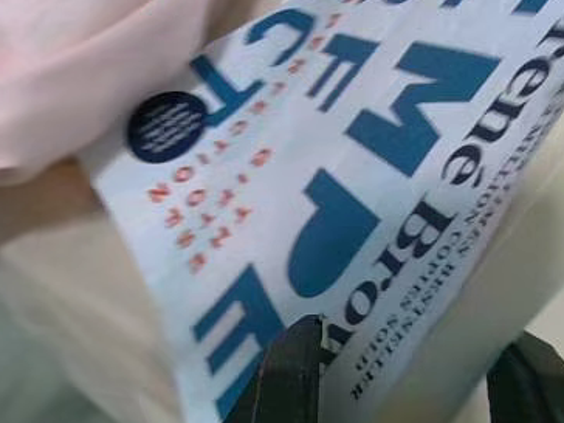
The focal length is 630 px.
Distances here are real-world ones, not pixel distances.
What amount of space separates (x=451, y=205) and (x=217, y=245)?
8.4cm

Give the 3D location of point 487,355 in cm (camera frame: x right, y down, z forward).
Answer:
(3.0, 2.1, 8.9)

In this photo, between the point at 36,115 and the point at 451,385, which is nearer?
the point at 451,385

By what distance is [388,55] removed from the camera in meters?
0.157

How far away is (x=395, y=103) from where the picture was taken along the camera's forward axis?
0.464 ft

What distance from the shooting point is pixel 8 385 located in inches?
33.71

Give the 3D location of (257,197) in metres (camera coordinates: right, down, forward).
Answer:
(-0.006, -0.003, 0.172)

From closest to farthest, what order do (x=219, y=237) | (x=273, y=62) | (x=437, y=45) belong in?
(x=437, y=45) → (x=219, y=237) → (x=273, y=62)

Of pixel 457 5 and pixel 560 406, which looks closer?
pixel 560 406

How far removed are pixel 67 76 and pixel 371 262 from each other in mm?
120

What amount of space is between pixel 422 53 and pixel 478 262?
71mm

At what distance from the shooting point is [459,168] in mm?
109

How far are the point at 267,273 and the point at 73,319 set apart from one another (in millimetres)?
137

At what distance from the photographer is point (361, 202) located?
131 millimetres

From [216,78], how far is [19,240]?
10.7cm

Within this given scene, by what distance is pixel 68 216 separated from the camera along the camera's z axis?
0.257 meters

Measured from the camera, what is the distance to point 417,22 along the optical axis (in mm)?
155

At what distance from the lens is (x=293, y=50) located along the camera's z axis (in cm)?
21.1

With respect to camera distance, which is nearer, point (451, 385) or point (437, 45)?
point (451, 385)

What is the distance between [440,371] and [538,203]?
2.8cm

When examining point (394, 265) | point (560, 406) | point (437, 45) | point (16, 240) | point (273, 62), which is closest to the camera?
point (560, 406)

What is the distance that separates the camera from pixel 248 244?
0.161 m

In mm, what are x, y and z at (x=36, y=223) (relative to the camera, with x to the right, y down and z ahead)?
(-98, 6, 262)
